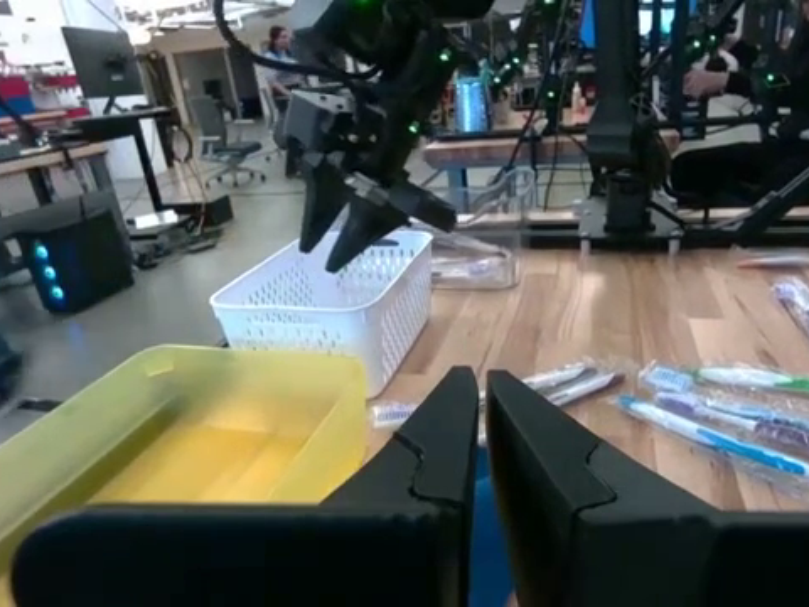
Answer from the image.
### I want to point straight at the toothbrush at (656, 415). In my camera view, up or down?
In the picture, down.

### Horizontal and vertical move so the jaws point at the yellow tray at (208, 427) (centimeters)?
Move the gripper 18.9cm left and 18.3cm down.

### If the jaws kept going straight ahead, would they pass within 5cm of the white basket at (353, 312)? Reply YES or NO.
NO

### How far away from the viewer does the toothbrush at (656, 415) sit (centimeters)?
Its depth is about 38.7cm.

### Compute the distance along the gripper's forward axis from the finger tips to the yellow tray. Report lengths in centimeters.
28.0cm in the pointing direction.

